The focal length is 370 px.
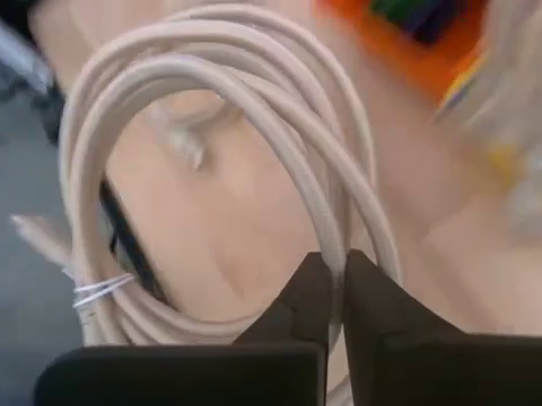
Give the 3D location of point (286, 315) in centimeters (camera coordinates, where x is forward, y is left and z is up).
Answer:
(6.7, -0.3, -2.1)

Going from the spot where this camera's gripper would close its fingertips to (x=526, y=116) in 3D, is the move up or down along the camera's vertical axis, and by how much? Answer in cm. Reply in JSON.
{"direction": "up", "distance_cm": 5.7}

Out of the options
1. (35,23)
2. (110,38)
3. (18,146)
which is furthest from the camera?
(18,146)

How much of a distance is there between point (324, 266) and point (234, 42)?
70 millimetres

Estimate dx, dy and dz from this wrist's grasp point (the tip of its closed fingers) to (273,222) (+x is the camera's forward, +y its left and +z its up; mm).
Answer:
(185, 15, 3)

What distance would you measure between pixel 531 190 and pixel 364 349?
0.483ft

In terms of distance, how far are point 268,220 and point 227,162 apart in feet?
0.211

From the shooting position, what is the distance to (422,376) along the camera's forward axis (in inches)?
1.92

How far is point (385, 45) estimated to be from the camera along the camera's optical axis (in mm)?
219

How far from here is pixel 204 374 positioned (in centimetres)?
3.5

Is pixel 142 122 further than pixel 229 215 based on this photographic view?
Yes

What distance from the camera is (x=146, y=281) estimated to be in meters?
0.335

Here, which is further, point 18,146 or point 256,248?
point 18,146

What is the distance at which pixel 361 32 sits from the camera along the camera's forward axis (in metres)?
0.228

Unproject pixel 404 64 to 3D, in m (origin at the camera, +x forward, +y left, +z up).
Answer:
(0.211, -0.079, 0.082)

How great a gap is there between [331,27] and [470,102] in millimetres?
159

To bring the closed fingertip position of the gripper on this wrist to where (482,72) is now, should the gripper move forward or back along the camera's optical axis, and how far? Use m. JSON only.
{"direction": "forward", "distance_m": 0.056}

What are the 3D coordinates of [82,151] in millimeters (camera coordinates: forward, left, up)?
(128, 63, 17)

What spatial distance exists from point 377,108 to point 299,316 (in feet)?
0.773

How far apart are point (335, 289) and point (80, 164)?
0.096m

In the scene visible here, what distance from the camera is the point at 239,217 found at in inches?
12.06

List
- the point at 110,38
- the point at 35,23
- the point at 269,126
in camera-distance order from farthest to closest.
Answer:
the point at 35,23 → the point at 110,38 → the point at 269,126

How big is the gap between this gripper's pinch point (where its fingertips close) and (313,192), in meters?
0.027

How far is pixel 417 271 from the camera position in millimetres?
244

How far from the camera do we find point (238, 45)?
0.110m

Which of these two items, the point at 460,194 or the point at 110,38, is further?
the point at 110,38

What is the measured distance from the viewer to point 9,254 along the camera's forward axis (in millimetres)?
1741
